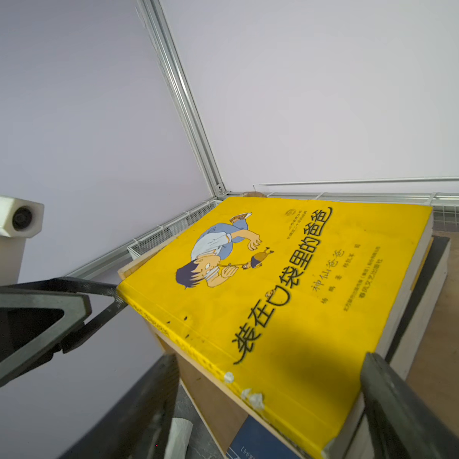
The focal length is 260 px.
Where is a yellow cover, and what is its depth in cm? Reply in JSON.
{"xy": [278, 321], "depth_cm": 13.5}
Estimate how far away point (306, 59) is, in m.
0.417
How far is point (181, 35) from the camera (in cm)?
61.7
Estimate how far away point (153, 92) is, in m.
0.663
